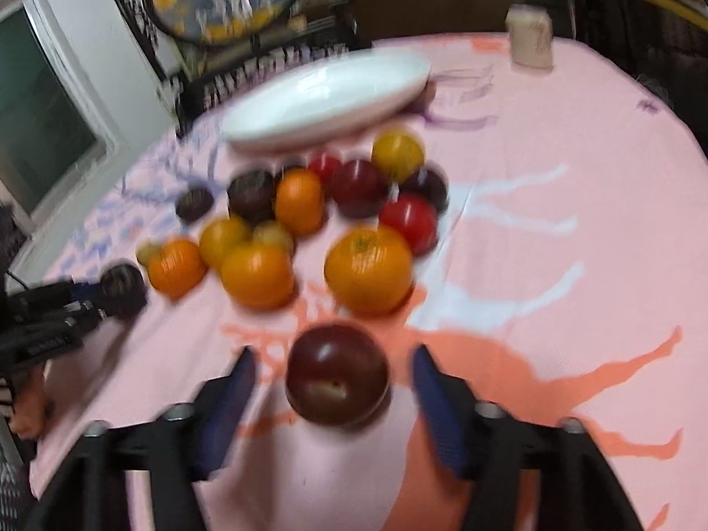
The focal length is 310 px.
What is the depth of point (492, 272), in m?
0.136
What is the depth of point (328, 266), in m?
0.139
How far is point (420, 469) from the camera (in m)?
0.094
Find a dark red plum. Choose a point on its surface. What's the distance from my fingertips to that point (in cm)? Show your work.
Where the fingertips would meet: at (337, 357), depth ≈ 12.9 cm
Dark red plum: at (337, 374), depth ≈ 9.9 cm
Ahead = object depth − fingertip depth = 9.9 − 12.9 = -3.0 cm
Right of the fingertips ≈ 0.0 cm
Down from the fingertips ≈ -0.2 cm
Total distance = √(ahead² + right² + down²) = √((-3.0)² + 0.0² + (-0.2)²) = 3.0 cm
